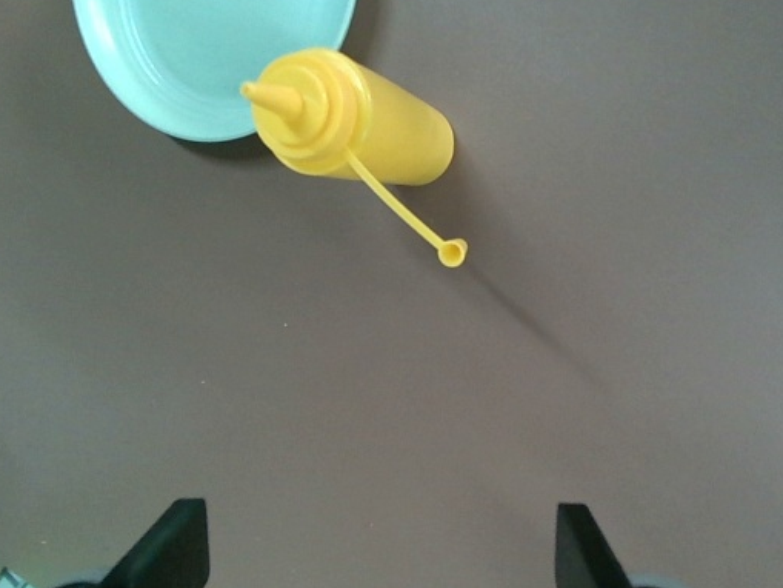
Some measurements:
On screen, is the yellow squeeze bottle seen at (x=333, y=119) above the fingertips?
yes
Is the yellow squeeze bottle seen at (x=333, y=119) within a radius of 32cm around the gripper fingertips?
yes
